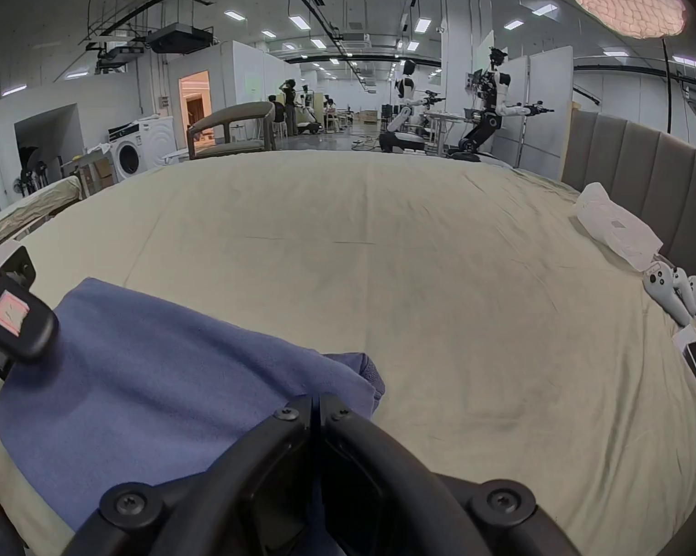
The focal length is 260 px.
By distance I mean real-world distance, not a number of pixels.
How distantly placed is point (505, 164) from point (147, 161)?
3.678 meters

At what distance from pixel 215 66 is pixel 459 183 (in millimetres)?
7649

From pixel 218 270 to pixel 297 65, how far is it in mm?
8113

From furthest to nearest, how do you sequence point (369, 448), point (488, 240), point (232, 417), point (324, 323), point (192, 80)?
point (192, 80) → point (488, 240) → point (324, 323) → point (232, 417) → point (369, 448)

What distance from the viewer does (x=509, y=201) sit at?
482mm

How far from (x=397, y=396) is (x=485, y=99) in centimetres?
291.9

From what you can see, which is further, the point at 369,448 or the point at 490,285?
the point at 490,285

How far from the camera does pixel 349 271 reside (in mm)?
246

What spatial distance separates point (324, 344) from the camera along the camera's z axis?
173 mm

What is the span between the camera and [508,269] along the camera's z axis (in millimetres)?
263

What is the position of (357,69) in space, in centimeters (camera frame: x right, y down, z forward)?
(42.0, -568.9, 565.0)

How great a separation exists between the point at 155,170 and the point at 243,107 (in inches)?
44.86

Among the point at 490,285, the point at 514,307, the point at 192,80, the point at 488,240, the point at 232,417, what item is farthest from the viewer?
the point at 192,80

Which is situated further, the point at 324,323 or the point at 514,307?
the point at 514,307

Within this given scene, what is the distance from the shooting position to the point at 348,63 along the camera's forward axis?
5513mm

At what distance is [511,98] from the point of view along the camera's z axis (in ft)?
8.193

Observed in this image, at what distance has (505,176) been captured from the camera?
2.344 feet

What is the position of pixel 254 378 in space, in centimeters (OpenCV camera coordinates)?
(-4.9, 5.3, 12.5)

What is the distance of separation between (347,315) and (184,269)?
0.182m

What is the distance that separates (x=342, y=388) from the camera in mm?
121

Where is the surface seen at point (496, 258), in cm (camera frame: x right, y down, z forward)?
(17.9, -2.3, 28.1)

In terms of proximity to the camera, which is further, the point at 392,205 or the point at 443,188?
the point at 443,188

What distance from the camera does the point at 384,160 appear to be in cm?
74.1
